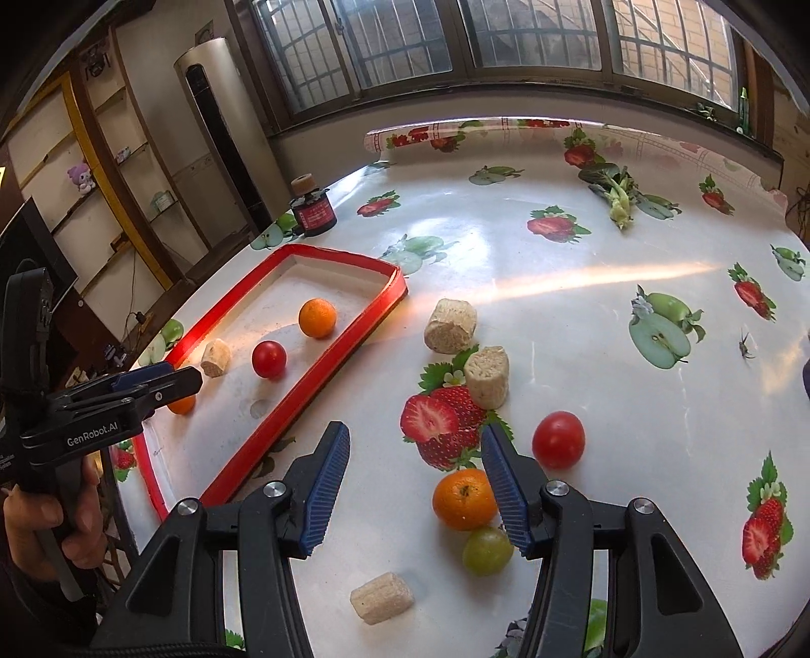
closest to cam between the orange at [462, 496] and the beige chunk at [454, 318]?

The orange

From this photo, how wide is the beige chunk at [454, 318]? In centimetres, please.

3.3 centimetres

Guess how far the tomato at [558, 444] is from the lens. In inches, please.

5.8 inches

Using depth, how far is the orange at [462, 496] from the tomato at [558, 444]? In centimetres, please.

5.8 centimetres

